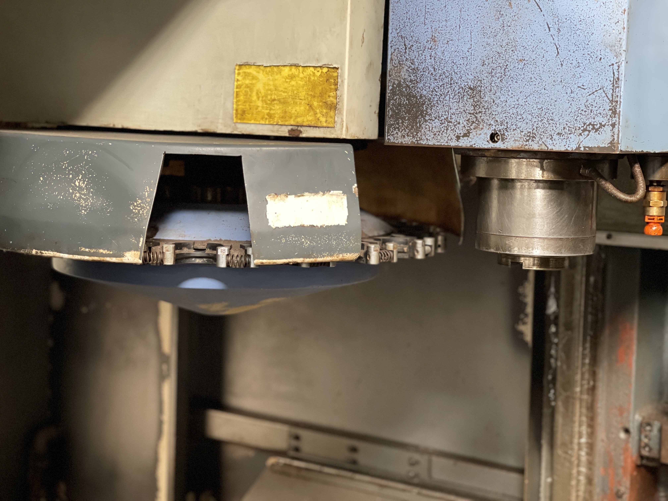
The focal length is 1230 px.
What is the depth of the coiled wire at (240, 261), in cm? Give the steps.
Edge pixels: (226, 260), (250, 261)
Physical size ≈ 2.9 cm
Apparent size = √((250 - 226)² + (261 - 260)²) = 24 px
Depth = focal length × physical size / apparent size = 1230 × 2.9 / 24 = 148.6 cm
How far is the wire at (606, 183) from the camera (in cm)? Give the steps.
Edge pixels: (580, 173), (643, 174)
Physical size ≈ 7.5 cm
Apparent size = √((643 - 580)² + (174 - 173)²) = 63 px
Depth = focal length × physical size / apparent size = 1230 × 7.5 / 63 = 146.4 cm
